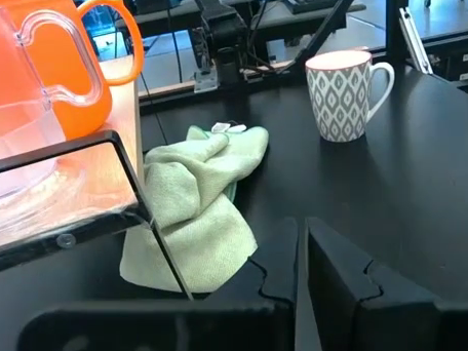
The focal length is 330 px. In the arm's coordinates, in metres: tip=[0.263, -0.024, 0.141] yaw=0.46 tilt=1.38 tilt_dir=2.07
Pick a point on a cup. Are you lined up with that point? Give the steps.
Cup: pixel (9, 138)
Spot straight below the gripper: below the image
Offset right in the image ≈ -0.118 m
Offset up in the image ≈ 0.044 m
Image right, in the arm's axes = (cos(yaw), sin(yaw)) = (cos(0.46), sin(0.46)) = (0.896, 0.444)
Image up, in the arm's axes = (-sin(yaw), cos(yaw)) = (-0.444, 0.896)
Move = offset right · image right + offset up · image up = -0.118 · (0.896, 0.444) + 0.044 · (-0.444, 0.896) = (-0.125, -0.013) m
New position = tip + move = (0.263, -0.024) + (-0.125, -0.013) = (0.138, -0.037) m
Distance to move = √((-0.125)² + (-0.013)²) = 0.126 m
Lined up (within 0.02 m)? 0.126 ≥ 0.02, so no
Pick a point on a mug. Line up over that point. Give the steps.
Mug: pixel (338, 100)
Spot straight below the gripper: below the image
Offset right in the image ≈ 0.063 m
Offset up in the image ≈ 0.327 m
Image right, in the arm's axes = (cos(yaw), sin(yaw)) = (cos(0.46), sin(0.46)) = (0.896, 0.444)
Image up, in the arm's axes = (-sin(yaw), cos(yaw)) = (-0.444, 0.896)
Move = offset right · image right + offset up · image up = 0.063 · (0.896, 0.444) + 0.327 · (-0.444, 0.896) = (-0.089, 0.321) m
New position = tip + move = (0.263, -0.024) + (-0.089, 0.321) = (0.174, 0.297) m
Distance to move = √((-0.089)² + 0.321²) = 0.333 m
Lined up to begin with (within 0.02 m)? 0.333 ≥ 0.02, so no
